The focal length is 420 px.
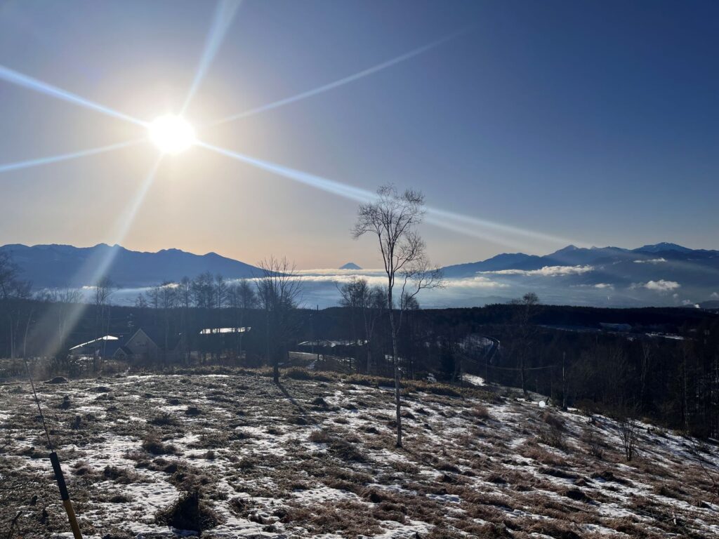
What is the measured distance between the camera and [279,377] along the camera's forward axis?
32781 mm

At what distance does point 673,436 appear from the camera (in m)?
32.2

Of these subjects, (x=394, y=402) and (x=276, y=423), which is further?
(x=394, y=402)

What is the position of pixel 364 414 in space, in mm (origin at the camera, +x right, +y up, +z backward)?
(246, -7829, -22422)

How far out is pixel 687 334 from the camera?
255ft

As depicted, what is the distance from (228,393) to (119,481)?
586 inches

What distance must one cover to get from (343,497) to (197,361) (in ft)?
179

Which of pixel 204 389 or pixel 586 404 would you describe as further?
pixel 586 404

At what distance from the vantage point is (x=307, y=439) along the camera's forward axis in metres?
15.9

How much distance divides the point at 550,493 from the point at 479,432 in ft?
30.3

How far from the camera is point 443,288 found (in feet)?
65.1

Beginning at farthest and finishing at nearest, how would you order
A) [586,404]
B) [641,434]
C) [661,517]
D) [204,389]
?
[586,404], [641,434], [204,389], [661,517]

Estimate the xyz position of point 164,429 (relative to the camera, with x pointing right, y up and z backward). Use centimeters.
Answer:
(-715, -589, -1524)

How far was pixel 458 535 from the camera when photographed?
8578 millimetres

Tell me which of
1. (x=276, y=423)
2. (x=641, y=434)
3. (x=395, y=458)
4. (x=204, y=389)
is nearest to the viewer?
(x=395, y=458)

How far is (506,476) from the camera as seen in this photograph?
47.0 feet

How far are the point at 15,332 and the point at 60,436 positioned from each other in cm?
5787

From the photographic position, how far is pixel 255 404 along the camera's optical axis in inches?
853

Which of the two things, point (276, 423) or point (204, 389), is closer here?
point (276, 423)

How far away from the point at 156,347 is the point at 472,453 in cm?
6353

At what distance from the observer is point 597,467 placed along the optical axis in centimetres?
1769

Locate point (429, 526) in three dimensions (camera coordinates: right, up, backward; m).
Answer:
(1.52, -5.59, -9.02)

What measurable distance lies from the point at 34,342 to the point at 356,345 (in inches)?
1857
